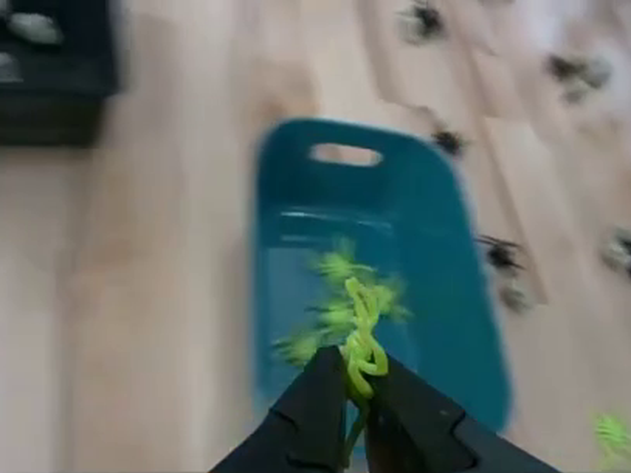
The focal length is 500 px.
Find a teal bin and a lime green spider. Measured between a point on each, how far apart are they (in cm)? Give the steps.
Teal bin: at (385, 203), depth: about 28.2 cm
Lime green spider: at (295, 348), depth: about 24.0 cm
Offset in the image plane: about 9.0 cm
Depth offset = 28.2 - 24.0 = 4.2 cm
Distance = sqrt(offset in the image plane^2 + depth offset^2) = sqrt(9.0^2 + 4.2^2) = 9.9 cm
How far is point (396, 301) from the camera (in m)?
0.269
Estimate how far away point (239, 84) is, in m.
0.317
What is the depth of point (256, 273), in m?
0.231
